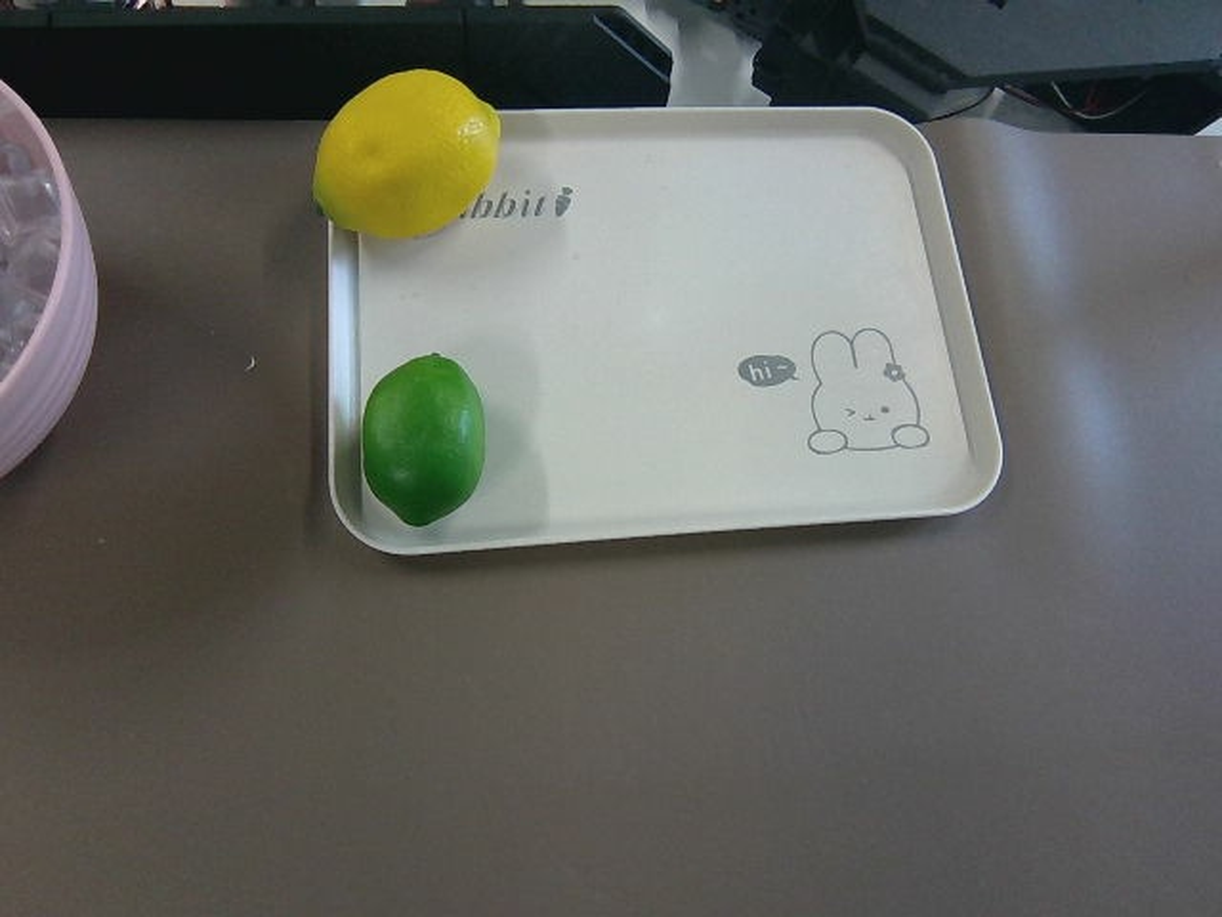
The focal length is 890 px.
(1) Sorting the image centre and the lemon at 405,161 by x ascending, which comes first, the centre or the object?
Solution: the object
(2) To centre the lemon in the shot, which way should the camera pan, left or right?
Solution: left
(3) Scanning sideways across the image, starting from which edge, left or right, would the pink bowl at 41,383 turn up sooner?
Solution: left
